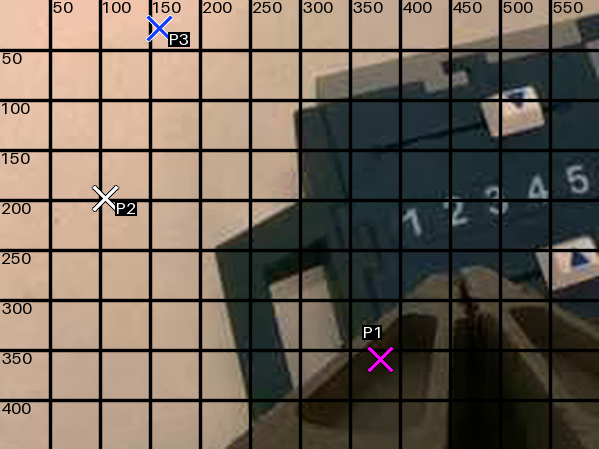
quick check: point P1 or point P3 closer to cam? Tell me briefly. Closer: point P1
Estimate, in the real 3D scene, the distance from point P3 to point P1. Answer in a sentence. It comes to 0.369 meters.
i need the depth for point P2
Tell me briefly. Maybe 0.432 meters.
